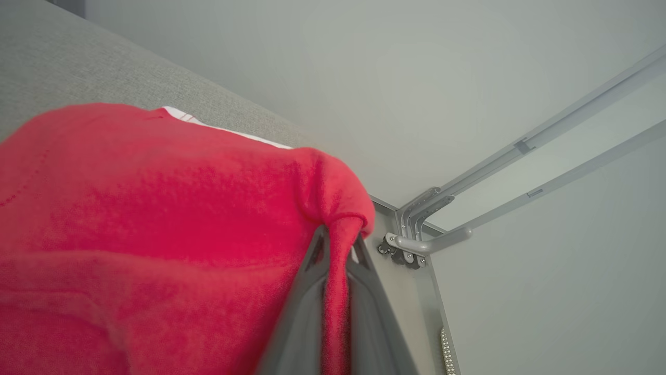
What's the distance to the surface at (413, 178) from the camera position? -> 79.8 cm
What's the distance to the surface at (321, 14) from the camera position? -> 45.2 cm
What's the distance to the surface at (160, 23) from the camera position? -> 45.4 cm
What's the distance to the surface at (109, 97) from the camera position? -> 19.1 cm
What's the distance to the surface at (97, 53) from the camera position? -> 20.8 cm
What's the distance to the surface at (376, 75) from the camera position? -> 54.3 cm
